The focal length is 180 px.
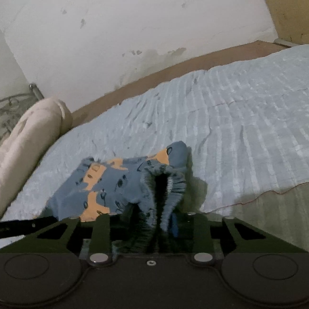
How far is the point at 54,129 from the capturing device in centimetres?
81.9

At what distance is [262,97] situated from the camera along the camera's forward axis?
25.9cm

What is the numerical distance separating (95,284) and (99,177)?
0.20m

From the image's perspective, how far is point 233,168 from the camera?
176 millimetres

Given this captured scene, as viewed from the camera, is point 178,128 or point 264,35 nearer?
point 178,128

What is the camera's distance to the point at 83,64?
1.33m

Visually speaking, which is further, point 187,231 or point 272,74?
point 272,74

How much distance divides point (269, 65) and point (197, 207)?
40.5 cm

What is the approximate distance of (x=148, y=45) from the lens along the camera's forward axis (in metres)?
1.15

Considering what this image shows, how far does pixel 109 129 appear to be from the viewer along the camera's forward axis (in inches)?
18.78

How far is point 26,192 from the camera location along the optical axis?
1.533 feet

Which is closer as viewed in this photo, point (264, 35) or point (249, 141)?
point (249, 141)

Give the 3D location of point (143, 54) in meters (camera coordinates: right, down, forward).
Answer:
(-0.082, -0.769, 1.206)

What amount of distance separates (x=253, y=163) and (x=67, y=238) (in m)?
0.18

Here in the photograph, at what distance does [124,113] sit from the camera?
52.4cm

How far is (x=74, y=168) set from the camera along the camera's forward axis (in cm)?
39.0

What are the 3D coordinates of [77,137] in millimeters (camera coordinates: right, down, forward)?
(-271, -62, 588)

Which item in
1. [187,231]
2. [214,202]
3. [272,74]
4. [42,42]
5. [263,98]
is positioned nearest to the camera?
[187,231]

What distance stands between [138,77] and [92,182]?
1297mm

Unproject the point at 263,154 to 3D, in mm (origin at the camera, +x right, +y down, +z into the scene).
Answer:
(119, -2, 168)

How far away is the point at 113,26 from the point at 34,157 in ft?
3.63

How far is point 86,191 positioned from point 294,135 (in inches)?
10.37

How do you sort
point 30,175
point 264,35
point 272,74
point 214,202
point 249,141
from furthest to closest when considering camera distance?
1. point 264,35
2. point 30,175
3. point 272,74
4. point 249,141
5. point 214,202
